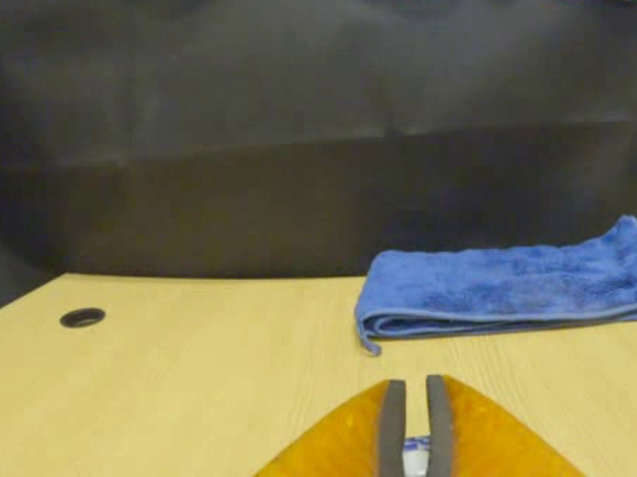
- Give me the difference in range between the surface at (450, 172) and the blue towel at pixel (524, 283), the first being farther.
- Close to 0.088 meters.
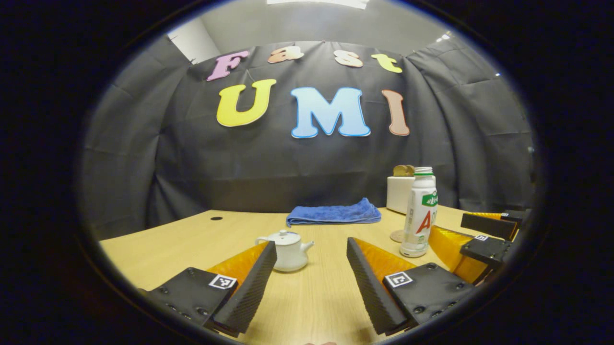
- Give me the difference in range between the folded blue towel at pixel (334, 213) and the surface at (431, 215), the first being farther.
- Close to 0.350 meters.
